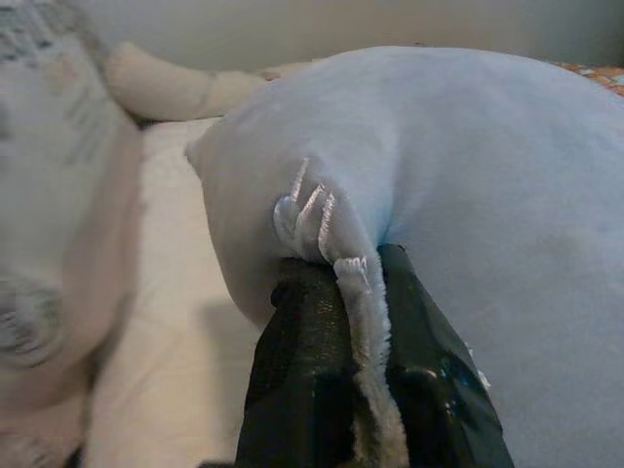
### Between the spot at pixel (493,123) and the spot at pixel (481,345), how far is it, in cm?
That's roughly 7.9 centimeters.

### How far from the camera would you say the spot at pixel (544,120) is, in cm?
The camera is 13.7 centimeters from the spot at pixel (544,120).

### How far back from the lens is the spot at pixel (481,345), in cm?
Close to 8.8 centimeters.

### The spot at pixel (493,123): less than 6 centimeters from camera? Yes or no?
No

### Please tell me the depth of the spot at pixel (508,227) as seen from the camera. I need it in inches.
The spot at pixel (508,227) sits about 4.2 inches away.

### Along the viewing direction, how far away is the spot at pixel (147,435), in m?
Somewhere near 0.320 meters.

